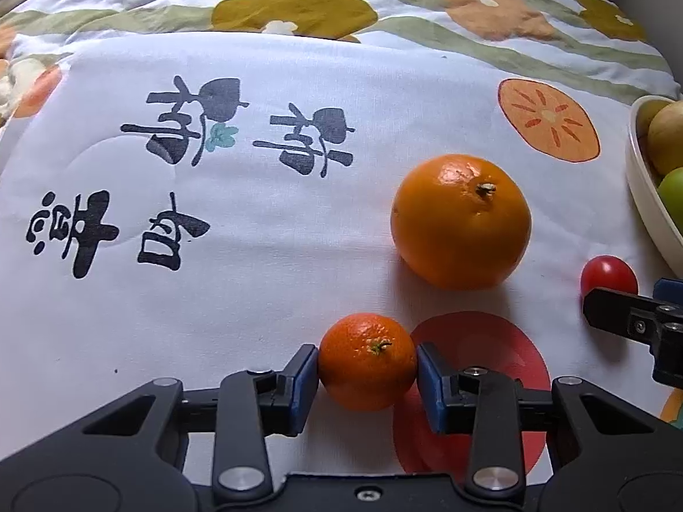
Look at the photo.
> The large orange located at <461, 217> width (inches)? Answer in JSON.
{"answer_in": 2.3}
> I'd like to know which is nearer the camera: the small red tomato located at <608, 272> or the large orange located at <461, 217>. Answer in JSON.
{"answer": "large orange"}
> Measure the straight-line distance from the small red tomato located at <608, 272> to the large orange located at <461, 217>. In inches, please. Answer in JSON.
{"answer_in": 3.7}
